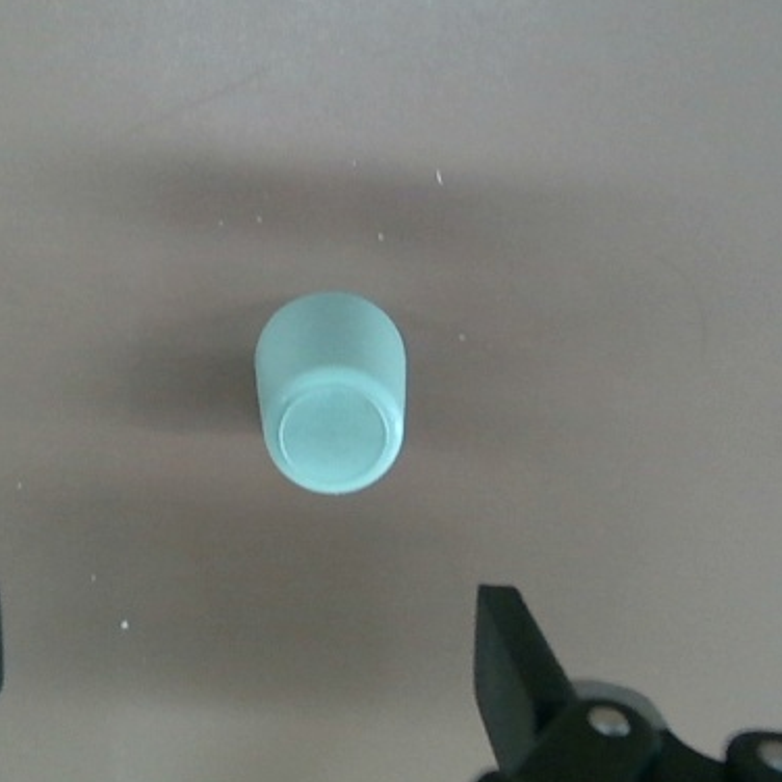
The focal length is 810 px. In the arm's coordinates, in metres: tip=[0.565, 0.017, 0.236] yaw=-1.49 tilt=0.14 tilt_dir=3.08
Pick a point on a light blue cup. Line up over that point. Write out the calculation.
Light blue cup: pixel (329, 358)
Where the gripper would land: (282, 313)
Gap right in the picture ≈ 0.022 m
Gap up in the picture ≈ -0.004 m
Picture right, in the arm's axes = (cos(yaw), sin(yaw)) = (cos(-1.49), sin(-1.49)) = (0.081, -0.997)
Picture up, in the arm's axes = (-sin(yaw), cos(yaw)) = (0.997, 0.081)
Move = gap right × picture right + gap up × picture up = 0.022 × (0.081, -0.997) + (-0.004) × (0.997, 0.081) = (-0.002, -0.022) m
Goal = tip + move = (0.565, 0.017) + (-0.002, -0.022) = (0.563, -0.005) m
Distance to move = √((-0.002)² + (-0.022)²) = 0.022 m
Lined up to begin with (within 0.02 m)? 0.022 ≥ 0.02, so no
